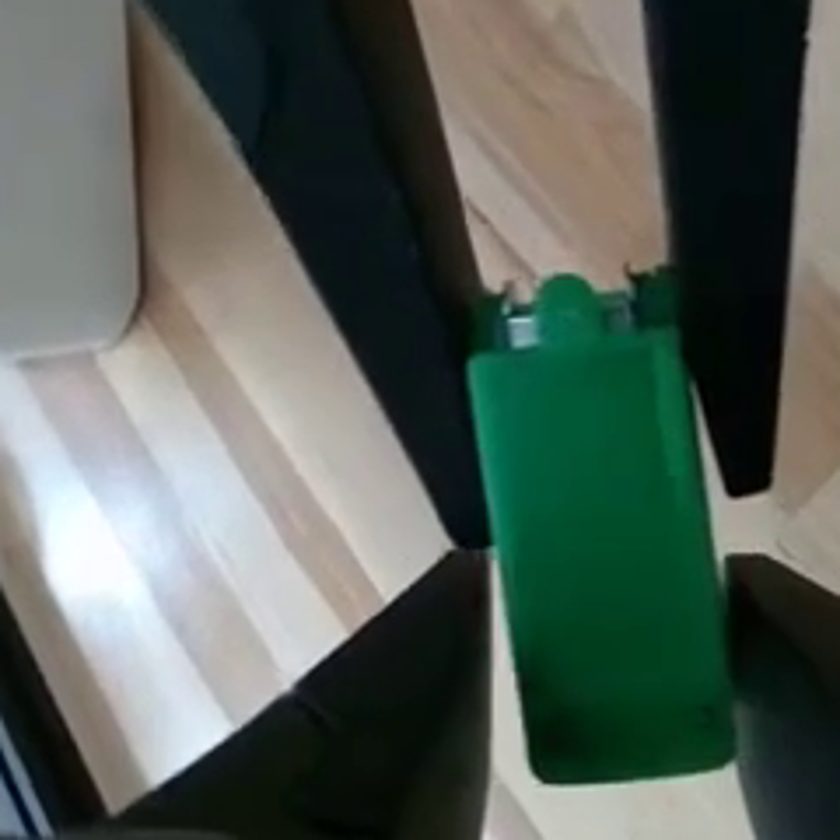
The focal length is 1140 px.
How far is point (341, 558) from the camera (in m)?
0.30
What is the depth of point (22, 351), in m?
0.33
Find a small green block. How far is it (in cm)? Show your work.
Location: (596, 481)
Edge pixels: (562, 276), (641, 778)
Size in the image = √((641 - 562)² + (778 - 276)²) = 508 px
True size ≈ 3.8 cm
Depth = focal length × true size / size in the image = 1140 × 3.8 / 508 = 8.5 cm
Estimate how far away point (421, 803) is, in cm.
6.0
